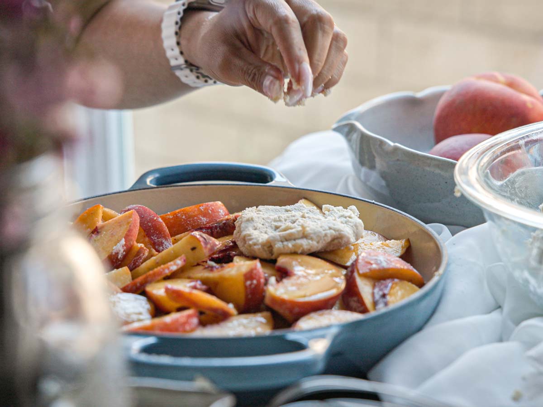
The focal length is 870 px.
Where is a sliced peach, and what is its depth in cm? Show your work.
Position in the image: (364, 245)
Edges: (317, 255), (408, 241)
Apparent size = √((408 − 317)² + (255 − 241)²) = 92 px
Real size ≈ 7.5 cm
Depth = focal length × real size ÷ apparent size = 870 × 7.5 ÷ 92 = 70.9 cm
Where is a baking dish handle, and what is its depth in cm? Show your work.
Position in the image: (234, 364)
Edges: (130, 361), (326, 361)
Apparent size = 326 − 130 = 196 px
Real size ≈ 11.7 cm
Depth = focal length × real size ÷ apparent size = 870 × 11.7 ÷ 196 = 51.9 cm
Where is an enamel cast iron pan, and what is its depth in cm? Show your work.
Position in the image: (279, 344)
Edges: (73, 211), (426, 320)
Apparent size = √((426 − 73)² + (320 − 211)²) = 369 px
Real size ≈ 24.9 cm
Depth = focal length × real size ÷ apparent size = 870 × 24.9 ÷ 369 = 58.7 cm
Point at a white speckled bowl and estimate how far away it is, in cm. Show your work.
Position in the image: (405, 158)
Edges: (366, 102), (458, 225)
Apparent size = √((458 − 366)² + (225 − 102)²) = 154 px
Real size ≈ 14.9 cm
Depth = focal length × real size ÷ apparent size = 870 × 14.9 ÷ 154 = 84.2 cm
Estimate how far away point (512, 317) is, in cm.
63.5
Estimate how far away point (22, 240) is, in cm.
46.0
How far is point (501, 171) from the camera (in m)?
0.72
